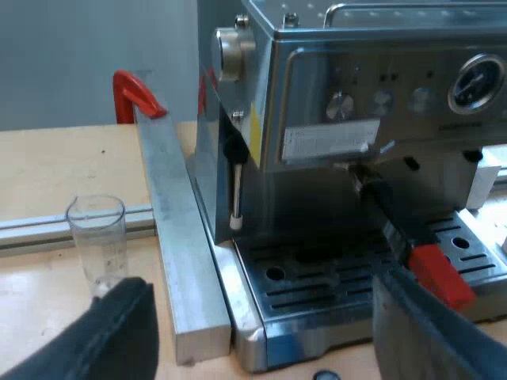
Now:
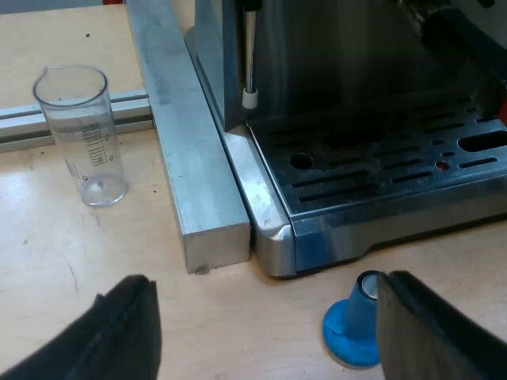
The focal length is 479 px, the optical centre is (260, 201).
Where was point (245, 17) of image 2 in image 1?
[234, 168]
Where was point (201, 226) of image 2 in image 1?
[191, 327]
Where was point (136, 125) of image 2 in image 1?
[141, 233]
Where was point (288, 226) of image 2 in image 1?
[261, 328]
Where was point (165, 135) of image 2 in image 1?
[166, 247]
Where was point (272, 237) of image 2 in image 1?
[248, 338]
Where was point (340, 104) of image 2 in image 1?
[308, 225]
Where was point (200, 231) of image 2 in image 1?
[190, 331]
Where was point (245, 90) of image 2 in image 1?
[232, 215]
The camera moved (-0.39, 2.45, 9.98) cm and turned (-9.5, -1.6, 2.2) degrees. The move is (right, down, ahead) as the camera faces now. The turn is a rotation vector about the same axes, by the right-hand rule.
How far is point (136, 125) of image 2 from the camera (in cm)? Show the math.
Match in image 1: (141, 233)
Lens distortion: small
Corrected for the turn = (141, 233) rotated by (9.5, 1.6, -2.2) degrees = (155, 158)
Disparity in y = 158 - 125 = 33 px
Pixels from centre = 158 - 201 = -43 px
Depth = (focal length * move down - pixels from centre * move ahead) / disparity = (479 * 2.45 - (-43) * 9.98) / 33 = (1173.55 - (-429.14)) / 33 = 1602.69 / 33 = 48.6 cm
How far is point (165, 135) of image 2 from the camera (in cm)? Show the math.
Match in image 1: (166, 247)
Lens distortion: small
Corrected for the turn = (166, 247) rotated by (9.5, 1.6, -2.2) degrees = (180, 171)
Disparity in y = 171 - 135 = 36 px
Pixels from centre = 171 - 201 = -30 px
Depth = (focal length * move down - pixels from centre * move ahead) / disparity = (479 * 2.45 - (-30) * 9.98) / 36 = (1173.55 - (-299.4)) / 36 = 1472.95 / 36 = 40.9 cm
